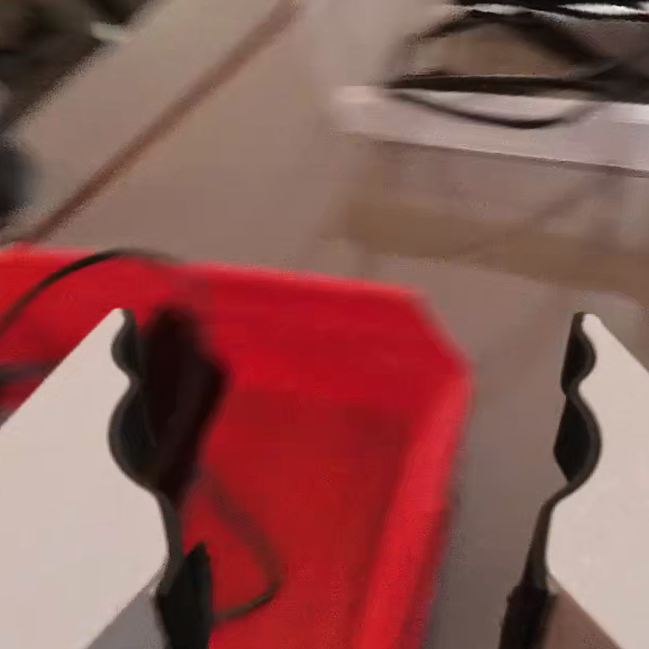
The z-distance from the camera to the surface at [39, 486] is 8.2cm.
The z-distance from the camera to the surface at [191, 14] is 60.6cm.
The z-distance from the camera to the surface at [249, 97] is 50.6cm.
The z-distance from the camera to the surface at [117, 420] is 9.6cm.
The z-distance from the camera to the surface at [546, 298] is 31.6cm.
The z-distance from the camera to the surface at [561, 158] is 35.1cm.
